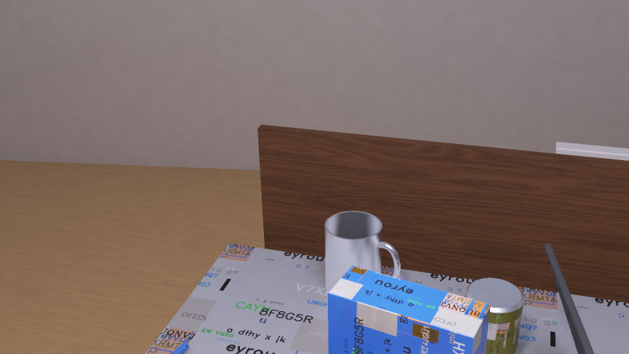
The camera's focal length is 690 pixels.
**Which sits in front relative to the camera, the can at (500,312) or the mug at (354,248)? Reply in plain English.**
Pretty sure it's the can.

**Which sits in front relative to the camera, the surface at (578,241) or the surface at (493,346)? Reply in plain English.**
Pretty sure it's the surface at (493,346).

**Which sits in front relative to the camera, the surface at (175,315) or the surface at (436,178)? Reply in plain English.**
Pretty sure it's the surface at (175,315).

**Which sits in front relative to the camera, the surface at (502,333) or the surface at (344,240)? Reply in plain English.**
Pretty sure it's the surface at (502,333).

**Can you estimate how far the can at (500,312) is from the surface at (520,292)? Reply in plain English.**
Roughly 5.0 cm in a straight line.

